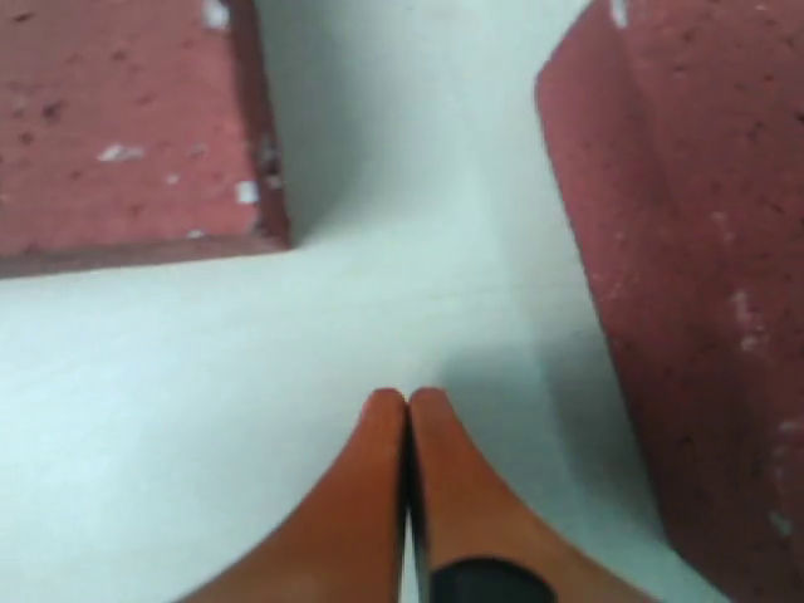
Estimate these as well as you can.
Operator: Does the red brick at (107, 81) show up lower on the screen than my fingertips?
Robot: No.
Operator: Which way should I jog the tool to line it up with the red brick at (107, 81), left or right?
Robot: Left, I think.
